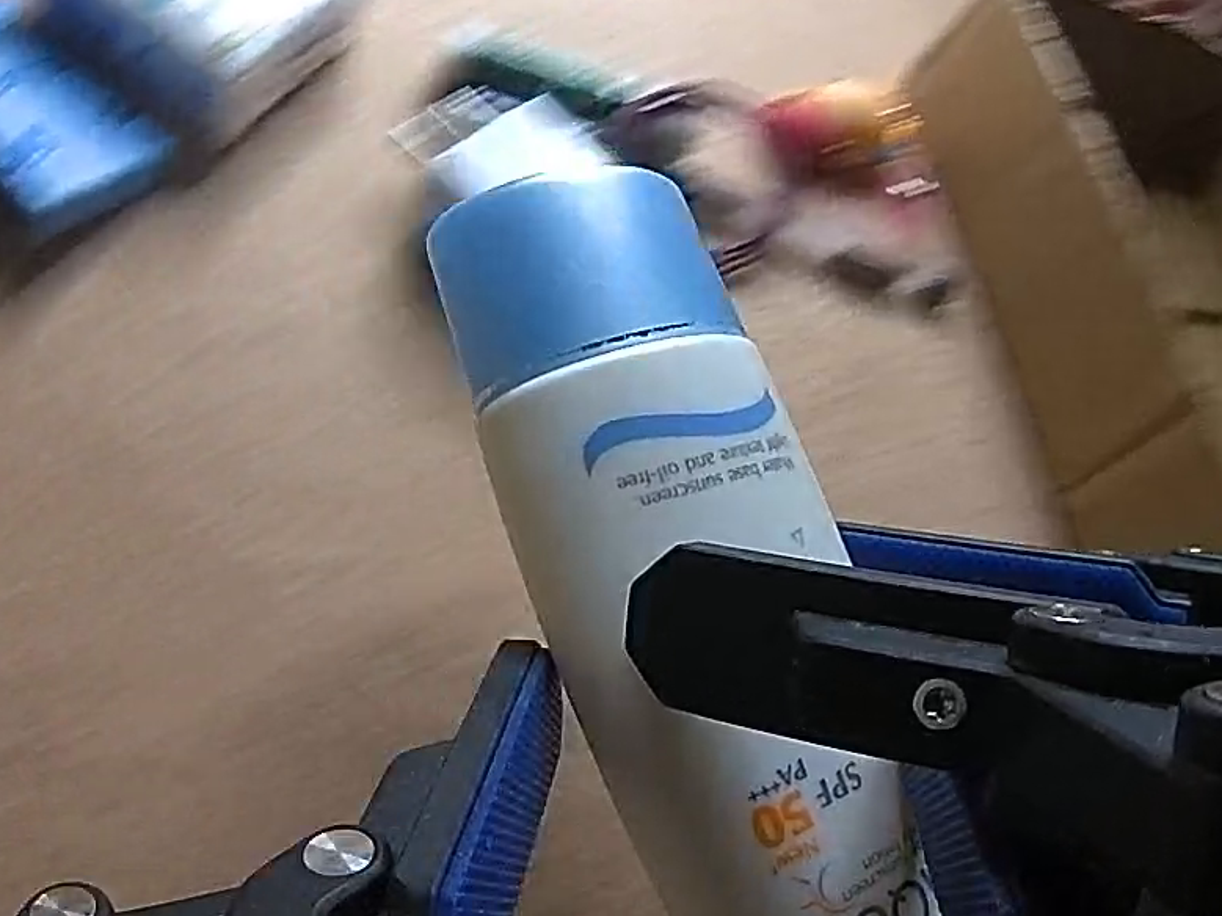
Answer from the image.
(1) Is the box at pixel <1145, 353> closer to the image's left edge than to its right edge?
Solution: No
(2) Suppose the box at pixel <1145, 353> gets bumped leftward in the photo. Does that move it toward the centre?
Solution: Yes
